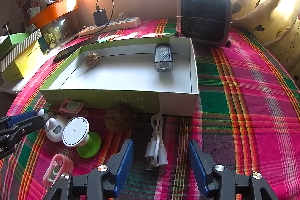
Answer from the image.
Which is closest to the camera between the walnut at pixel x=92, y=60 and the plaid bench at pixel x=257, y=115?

The plaid bench is nearer.

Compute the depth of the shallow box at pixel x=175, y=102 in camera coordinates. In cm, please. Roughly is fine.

About 13 cm from the camera.

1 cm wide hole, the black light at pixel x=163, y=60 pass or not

no

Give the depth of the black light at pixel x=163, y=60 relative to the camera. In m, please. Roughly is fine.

Somewhere near 0.18 m.

